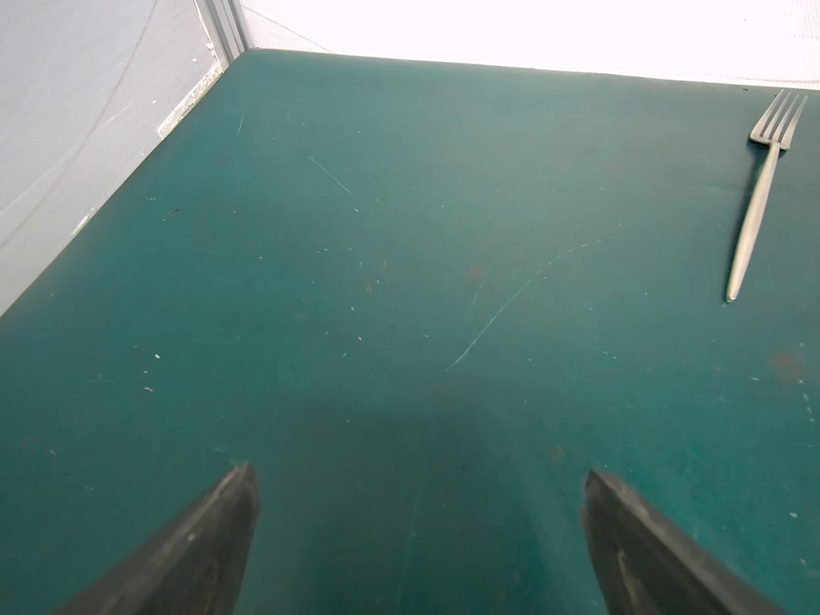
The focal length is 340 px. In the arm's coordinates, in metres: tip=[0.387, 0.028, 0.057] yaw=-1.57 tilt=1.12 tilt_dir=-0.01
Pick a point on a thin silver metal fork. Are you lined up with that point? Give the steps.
Thin silver metal fork: at (773, 131)
Spot straight below the gripper: (423, 519)
Gap right in the image ≈ 0.289 m
Gap up in the image ≈ 0.254 m
Image right, in the arm's axes = (cos(yaw), sin(yaw)) = (cos(-1.57), sin(-1.57)) = (0.001, -1.000)
Image up, in the arm's axes = (-sin(yaw), cos(yaw)) = (1.000, 0.001)
Move = gap right · image right + gap up · image up = 0.289 · (0.001, -1.000) + 0.254 · (1.000, 0.001) = (0.254, -0.289) m
Target = tip + move = (0.387, 0.028) + (0.254, -0.289) = (0.641, -0.261) m
Length of the move = √(0.254² + (-0.289)²) = 0.385 m
Lined up (within 0.02 m)? 0.385 ≥ 0.02, so no
